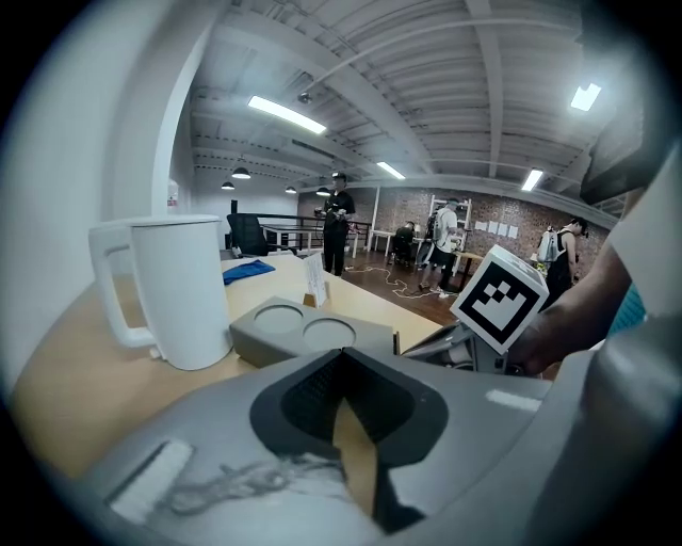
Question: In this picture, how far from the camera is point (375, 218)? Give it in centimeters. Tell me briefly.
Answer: Measured from the camera, point (375, 218) is 521.9 centimeters away.

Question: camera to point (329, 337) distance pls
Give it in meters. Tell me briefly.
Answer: The z-distance from the camera to point (329, 337) is 0.222 meters.

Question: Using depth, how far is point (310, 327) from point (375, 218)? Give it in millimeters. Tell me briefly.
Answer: The segment joining point (310, 327) and point (375, 218) has a length of 5440 millimeters.

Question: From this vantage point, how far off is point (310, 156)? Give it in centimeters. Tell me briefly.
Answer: From the viewpoint of this photo, point (310, 156) is 381.3 centimeters away.

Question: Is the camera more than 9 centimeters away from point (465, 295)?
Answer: yes

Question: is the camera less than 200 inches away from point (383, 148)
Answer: yes

